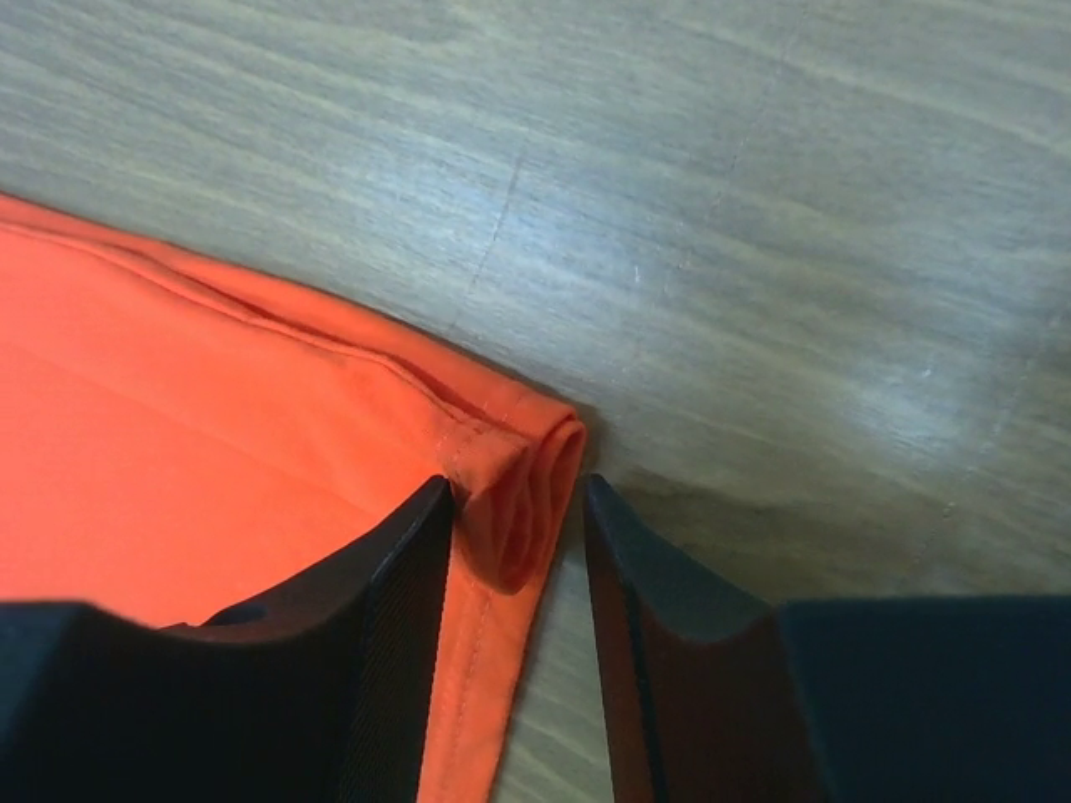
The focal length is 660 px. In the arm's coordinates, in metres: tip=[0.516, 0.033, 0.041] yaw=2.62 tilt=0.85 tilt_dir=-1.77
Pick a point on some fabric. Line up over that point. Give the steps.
Fabric: pixel (213, 422)
Spot straight below the gripper: (517, 490)
Offset right in the picture ≈ -0.104 m
Offset up in the picture ≈ 0.012 m
Picture right, in the arm's axes = (cos(yaw), sin(yaw)) = (cos(2.62), sin(2.62)) = (-0.867, 0.498)
Picture up, in the arm's axes = (-sin(yaw), cos(yaw)) = (-0.498, -0.867)
Move = offset right × picture right + offset up × picture up = -0.104 × (-0.867, 0.498) + 0.012 × (-0.498, -0.867) = (0.084, -0.062) m
Goal = tip + move = (0.516, 0.033) + (0.084, -0.062) = (0.600, -0.029) m
Distance to move = √(0.084² + (-0.062)²) = 0.104 m
Lined up already (within 0.02 m)? 0.104 ≥ 0.02, so no
